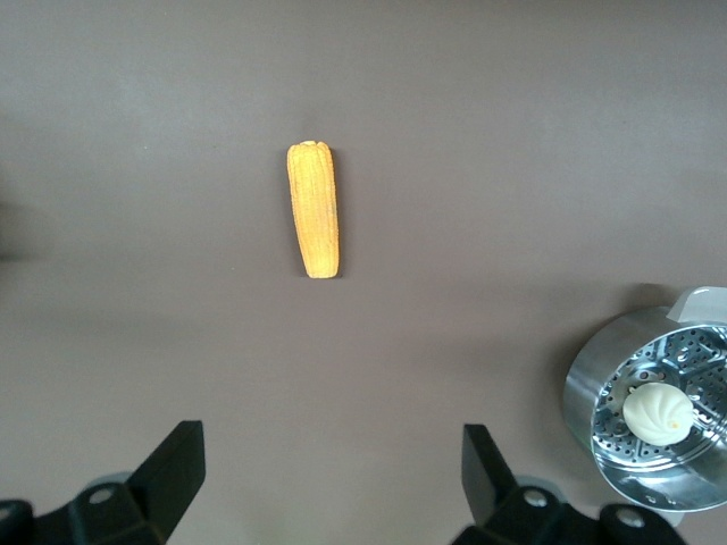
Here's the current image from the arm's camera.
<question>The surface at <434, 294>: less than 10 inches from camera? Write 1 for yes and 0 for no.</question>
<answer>0</answer>
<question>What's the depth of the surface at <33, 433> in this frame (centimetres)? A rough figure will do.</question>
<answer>I'd say 60 centimetres.</answer>
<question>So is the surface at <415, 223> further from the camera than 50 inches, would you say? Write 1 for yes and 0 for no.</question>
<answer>0</answer>
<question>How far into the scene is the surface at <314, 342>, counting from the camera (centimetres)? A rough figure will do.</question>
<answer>Its depth is about 57 centimetres.</answer>
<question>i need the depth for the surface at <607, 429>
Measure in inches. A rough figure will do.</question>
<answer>23 inches, roughly.</answer>
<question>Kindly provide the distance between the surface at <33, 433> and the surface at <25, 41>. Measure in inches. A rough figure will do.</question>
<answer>It's about 20 inches.</answer>
